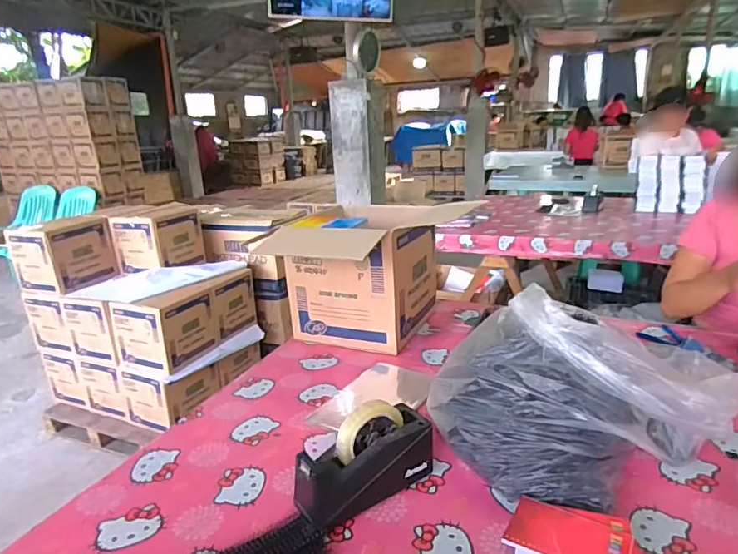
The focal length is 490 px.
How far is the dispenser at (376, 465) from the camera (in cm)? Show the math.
Opposite edges: (294, 503), (432, 427)
Physical size ≈ 22.3 cm
Size in pixels = √((432 − 294)² + (503 − 427)²) = 158 px
Depth = focal length × physical size / size in pixels = 490 × 22.3 / 158 = 69.2 cm
